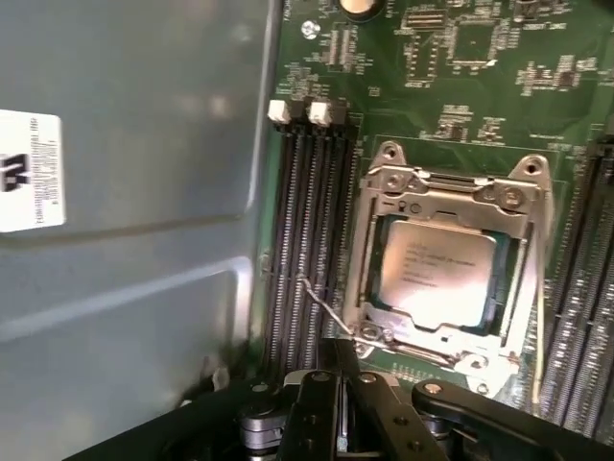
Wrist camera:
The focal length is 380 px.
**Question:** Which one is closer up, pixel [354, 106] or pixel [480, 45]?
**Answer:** Pixel [480, 45]

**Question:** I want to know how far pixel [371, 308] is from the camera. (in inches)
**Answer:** 6.8 inches

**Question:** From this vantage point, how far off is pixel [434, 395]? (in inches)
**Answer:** 4.1 inches

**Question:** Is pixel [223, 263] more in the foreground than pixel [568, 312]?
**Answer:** No

